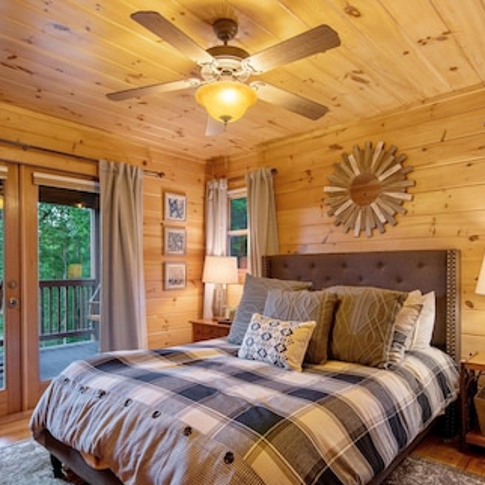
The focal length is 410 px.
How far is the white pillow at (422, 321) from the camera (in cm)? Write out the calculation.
Opposite edges: (433, 290), (415, 349)
Actual size: about 41.0 cm
Size in the image = sqrt((433 - 415)^2 + (349 - 290)^2) = 62 px
Distance = focal length * actual size / size in the image = 410 * 41.0 / 62 = 271.1 cm
